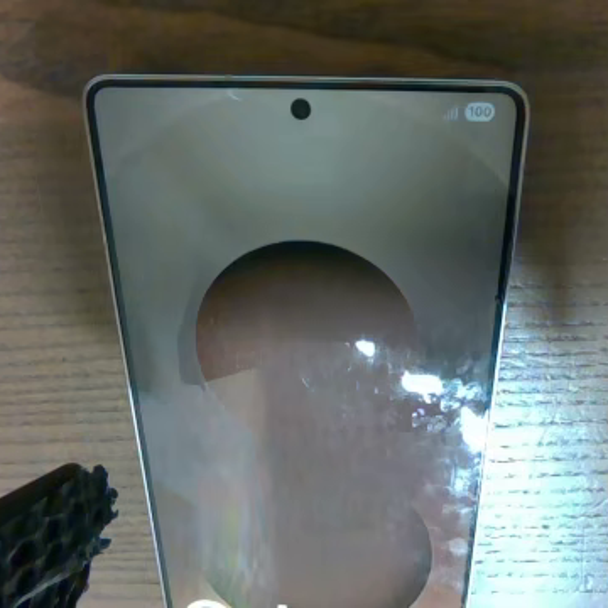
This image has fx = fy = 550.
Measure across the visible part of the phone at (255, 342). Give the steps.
Real size ≈ 7.9 cm
Edge pixels: (122, 342), (499, 342)
Size in pixels = 499 − 122 = 377 px
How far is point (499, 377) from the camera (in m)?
0.122
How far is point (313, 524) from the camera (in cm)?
12.9
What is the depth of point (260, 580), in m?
0.136
